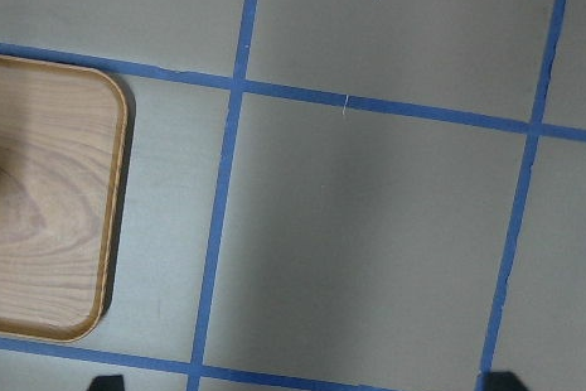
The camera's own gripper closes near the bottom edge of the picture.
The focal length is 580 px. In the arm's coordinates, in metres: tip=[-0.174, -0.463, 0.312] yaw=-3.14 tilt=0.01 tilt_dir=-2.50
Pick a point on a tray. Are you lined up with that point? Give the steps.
Tray: at (37, 130)
Spot straight below the gripper: (267, 208)
Error right in the image ≈ -0.185 m
Error up in the image ≈ 0.064 m
Image right, in the arm's axes = (cos(yaw), sin(yaw)) = (cos(-3.14), sin(-3.14)) = (-1.000, -0.002)
Image up, in the arm's axes = (-sin(yaw), cos(yaw)) = (0.002, -1.000)
Move = error right × image right + error up × image up = -0.185 × (-1.000, -0.002) + 0.064 × (0.002, -1.000) = (0.185, -0.064) m
Goal = tip + move = (-0.174, -0.463) + (0.185, -0.064) = (0.011, -0.527) m
Length of the move = √(0.185² + (-0.064)²) = 0.196 m
Lined up (within 0.02 m)? 0.196 ≥ 0.02, so no
